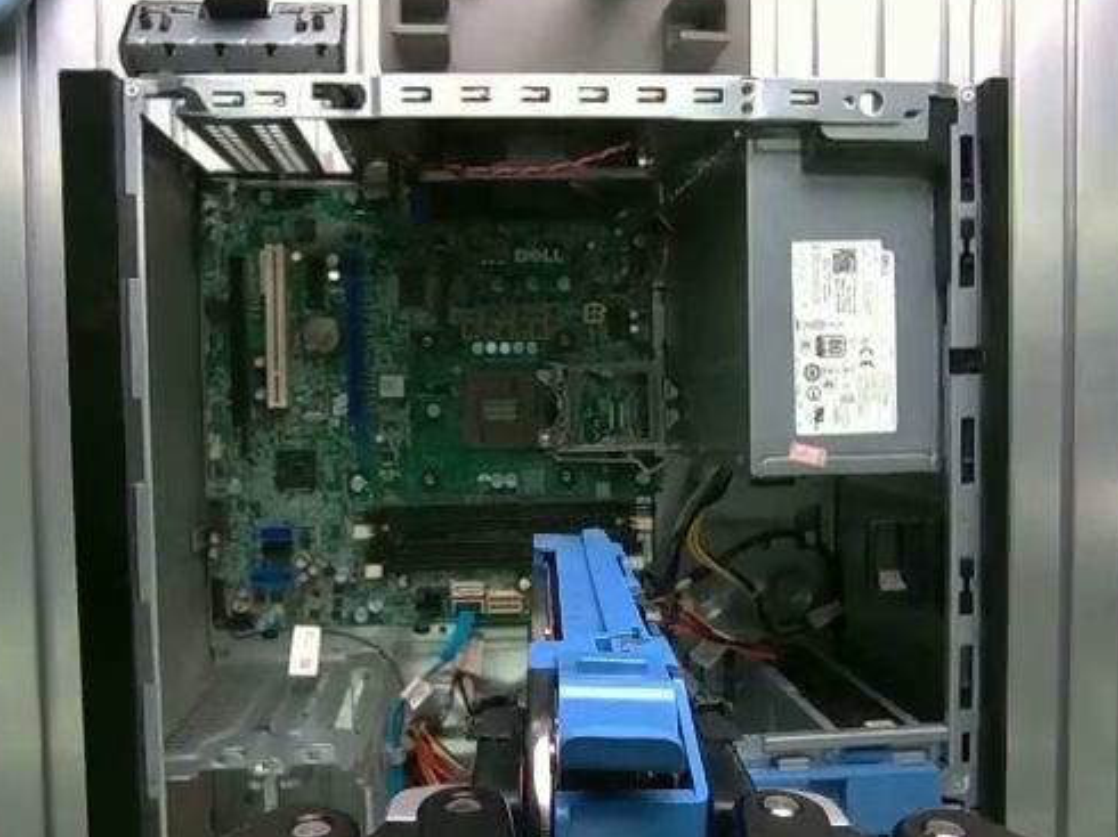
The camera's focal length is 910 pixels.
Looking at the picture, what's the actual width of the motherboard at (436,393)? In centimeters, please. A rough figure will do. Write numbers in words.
Twenty-four centimetres
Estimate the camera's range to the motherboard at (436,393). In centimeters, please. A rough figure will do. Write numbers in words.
Forty-nine centimetres
